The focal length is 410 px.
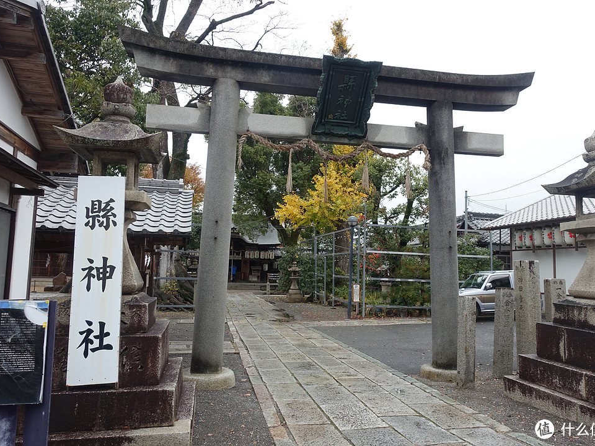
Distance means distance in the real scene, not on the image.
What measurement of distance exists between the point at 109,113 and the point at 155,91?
40.7ft

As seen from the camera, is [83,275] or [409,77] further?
[409,77]

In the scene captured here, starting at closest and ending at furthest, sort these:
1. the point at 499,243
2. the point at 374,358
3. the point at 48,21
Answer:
the point at 374,358, the point at 48,21, the point at 499,243

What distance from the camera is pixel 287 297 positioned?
63.1 feet

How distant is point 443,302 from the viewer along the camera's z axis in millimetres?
6278

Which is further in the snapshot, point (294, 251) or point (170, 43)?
point (294, 251)

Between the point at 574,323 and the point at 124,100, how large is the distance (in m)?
5.88

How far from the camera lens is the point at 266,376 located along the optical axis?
638 cm

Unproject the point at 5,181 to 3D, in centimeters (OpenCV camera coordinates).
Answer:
(-408, -59, 588)

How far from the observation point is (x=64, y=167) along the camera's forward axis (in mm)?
7620

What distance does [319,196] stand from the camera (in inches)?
717

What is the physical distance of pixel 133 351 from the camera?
154 inches

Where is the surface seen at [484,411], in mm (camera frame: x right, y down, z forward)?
(2225, 2238, 4875)

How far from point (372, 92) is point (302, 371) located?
4.50 metres

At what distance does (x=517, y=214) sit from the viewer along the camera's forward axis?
726 inches

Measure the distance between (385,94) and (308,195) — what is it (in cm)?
1391

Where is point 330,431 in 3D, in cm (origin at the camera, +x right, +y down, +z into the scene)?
(34, 213, 422)

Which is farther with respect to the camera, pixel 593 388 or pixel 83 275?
pixel 593 388

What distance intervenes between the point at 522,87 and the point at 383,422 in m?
5.53

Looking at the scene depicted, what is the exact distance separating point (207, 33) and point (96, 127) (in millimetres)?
15012

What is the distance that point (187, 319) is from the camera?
39.9ft

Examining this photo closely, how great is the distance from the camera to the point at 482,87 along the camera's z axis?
6603mm

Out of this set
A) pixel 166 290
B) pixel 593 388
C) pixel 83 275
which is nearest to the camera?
pixel 83 275
